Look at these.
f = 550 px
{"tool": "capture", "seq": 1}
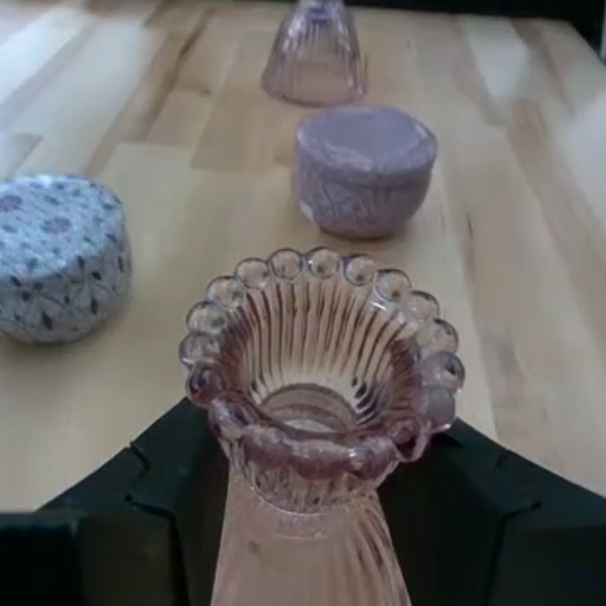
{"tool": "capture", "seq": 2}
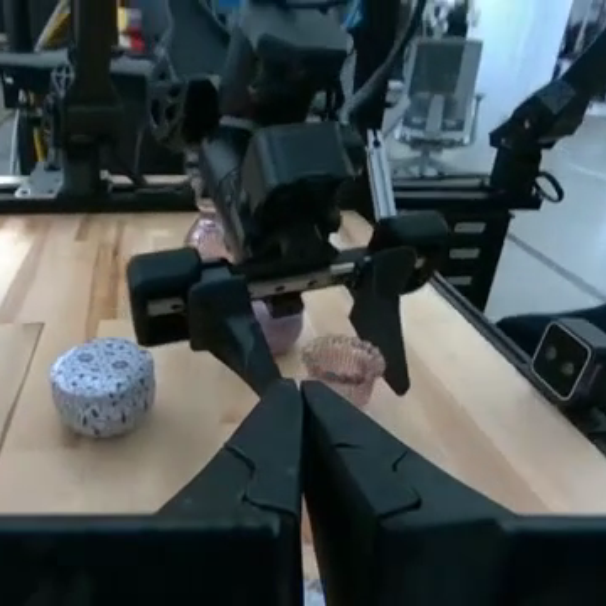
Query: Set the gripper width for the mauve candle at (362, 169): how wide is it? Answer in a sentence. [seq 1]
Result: Edge to edge, the mauve candle at (362, 169) spans 6.2 centimeters.
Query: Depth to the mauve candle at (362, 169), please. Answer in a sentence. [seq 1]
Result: The z-distance from the camera to the mauve candle at (362, 169) is 23.4 centimeters.
